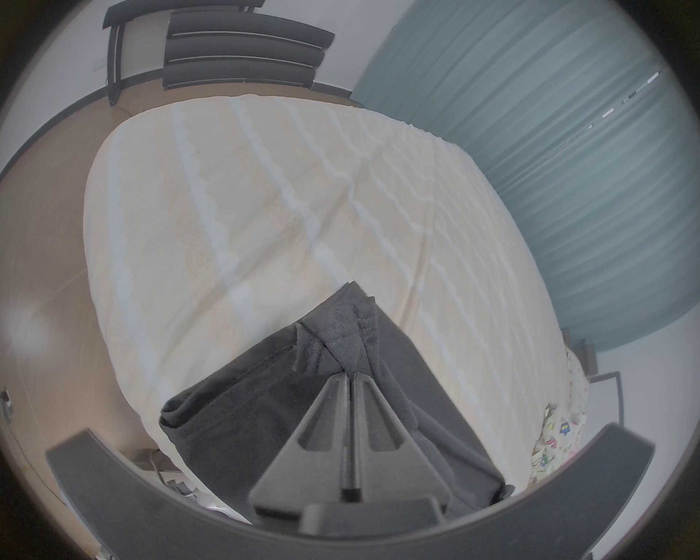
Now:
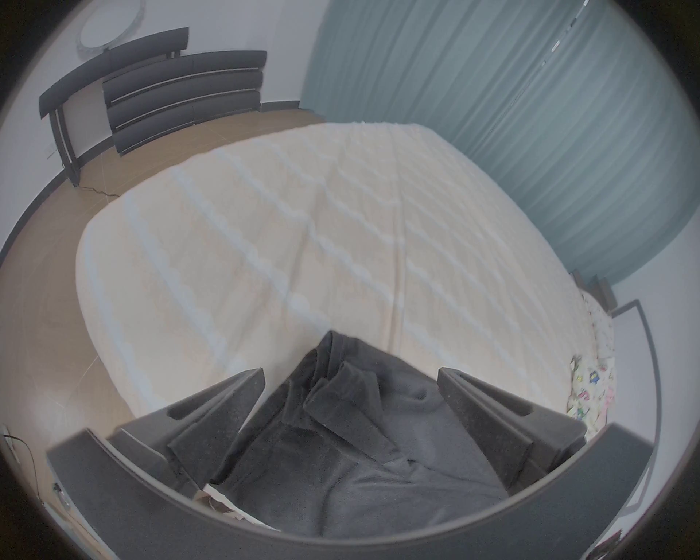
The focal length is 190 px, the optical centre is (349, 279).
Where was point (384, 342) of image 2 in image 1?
[398, 318]
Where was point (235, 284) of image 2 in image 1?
[264, 213]
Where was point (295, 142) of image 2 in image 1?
[349, 117]
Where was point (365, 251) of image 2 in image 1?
[395, 230]
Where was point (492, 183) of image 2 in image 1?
[511, 222]
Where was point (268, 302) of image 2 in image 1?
[293, 240]
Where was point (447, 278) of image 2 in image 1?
[461, 283]
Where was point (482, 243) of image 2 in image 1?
[495, 267]
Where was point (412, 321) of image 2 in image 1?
[425, 309]
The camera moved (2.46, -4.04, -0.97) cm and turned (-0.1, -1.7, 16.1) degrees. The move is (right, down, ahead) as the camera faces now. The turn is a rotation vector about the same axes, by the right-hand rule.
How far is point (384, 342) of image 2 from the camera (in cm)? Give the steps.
Same point in image 1: (398, 318)
Lens distortion: small
Corrected for the turn = (398, 318) rotated by (0.1, 1.7, -16.1) degrees = (413, 302)
Disparity in y = 302 - 342 = -40 px
Pixels from centre = 302 - 279 = 23 px
Depth = (focal length * move down - pixels from centre * move ahead) / disparity = (190 * (-4.04) - 23 * (-0.97)) / (-40) = (-767.6 - (-22.31)) / (-40) = -745.29 / (-40) = 18.6 cm
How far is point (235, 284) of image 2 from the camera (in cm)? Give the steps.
Same point in image 1: (264, 213)
Lens distortion: too large to triangulate
Depth ~ 16.2 cm
